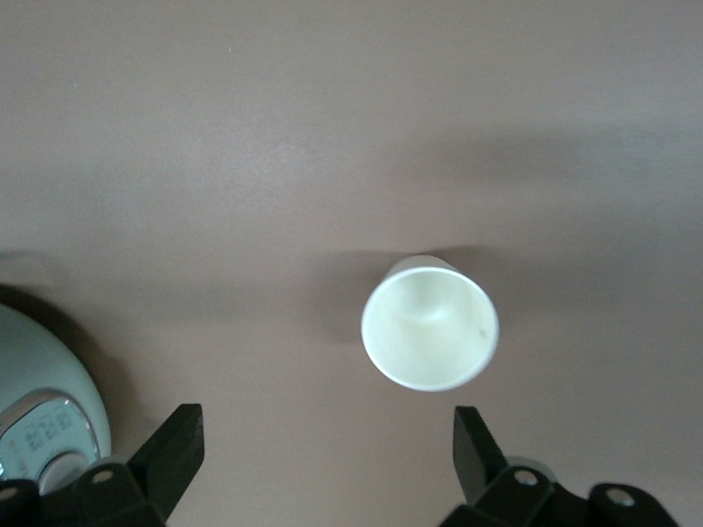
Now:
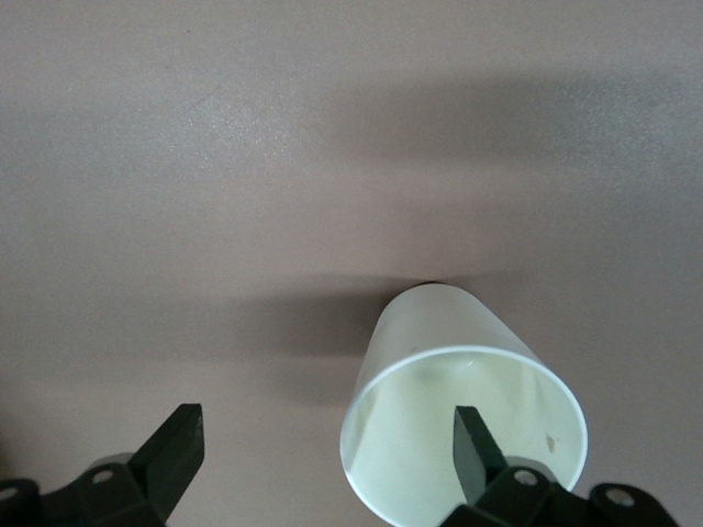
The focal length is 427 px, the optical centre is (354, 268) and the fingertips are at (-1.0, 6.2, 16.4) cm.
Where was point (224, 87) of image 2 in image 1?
[291, 136]
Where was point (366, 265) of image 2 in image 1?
[377, 243]
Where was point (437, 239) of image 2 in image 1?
[423, 226]
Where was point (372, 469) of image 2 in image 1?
[380, 348]
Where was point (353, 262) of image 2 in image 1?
[368, 242]
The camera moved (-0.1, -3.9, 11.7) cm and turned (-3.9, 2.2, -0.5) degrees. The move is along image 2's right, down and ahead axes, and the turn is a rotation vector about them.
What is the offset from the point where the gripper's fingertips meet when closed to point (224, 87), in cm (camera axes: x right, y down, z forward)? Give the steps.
In image 1: (291, 136)
Lens distortion: small
With the camera's turn undone = (291, 136) rotated by (3.9, -2.2, 0.5) degrees = (274, 102)
Shift in x = 274 - 224 = 50 px
Pixels from centre = 274 - 354 = -80 px
Depth = (focal length * move right - pixels from centre * move ahead) / shift = (427 * (-0.1) - (-80) * 11.7) / 50 = (-42.7 - (-936)) / 50 = 893.3 / 50 = 17.9 cm
Right of the camera = (x - centre x) * depth / focal length = (224 - 354) * 17.9 / 427 = -5.4 cm
Down from the camera = (y - centre y) * depth / focal length = (87 - 268) * 17.9 / 427 = -7.6 cm
From the fingertips = (right, down, depth) - fingertips = (-5.4, -7.6, 17.9) - (-1.0, 6.2, 16.4) = (-4.4, -13.8, 1.5) cm
Between the fingers? no
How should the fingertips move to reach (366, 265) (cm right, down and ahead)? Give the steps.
In image 1: (377, 243)
Lens distortion: small
With the camera's turn undone = (377, 243) rotated by (3.9, -2.2, 0.5) degrees = (361, 214)
Shift in y = 214 - 265 = -51 px
Pixels from centre = 214 - 268 = -54 px
Depth = (focal length * move down - pixels from centre * move ahead) / shift = (427 * (-3.9) - (-54) * 11.7) / (-51) = (-1665.3 - (-631.8)) / (-51) = -1033.5 / (-51) = 20.3 cm
Right of the camera = (x - centre x) * depth / focal length = (366 - 354) * 20.3 / 427 = 0.6 cm
Down from the camera = (y - centre y) * depth / focal length = (265 - 268) * 20.3 / 427 = -0.1 cm
From the fingertips = (right, down, depth) - fingertips = (0.6, -0.1, 20.3) - (-1.0, 6.2, 16.4) = (1.6, -6.3, 3.9) cm
Between the fingers? no
